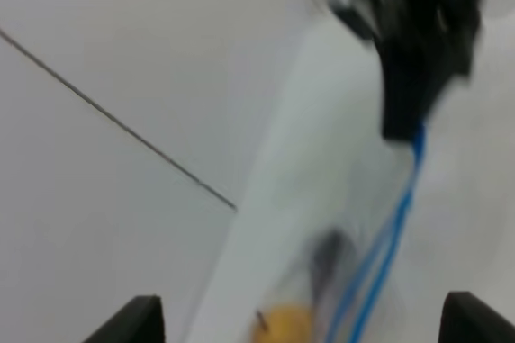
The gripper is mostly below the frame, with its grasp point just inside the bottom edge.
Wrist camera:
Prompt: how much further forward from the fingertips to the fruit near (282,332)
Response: 27.3 cm

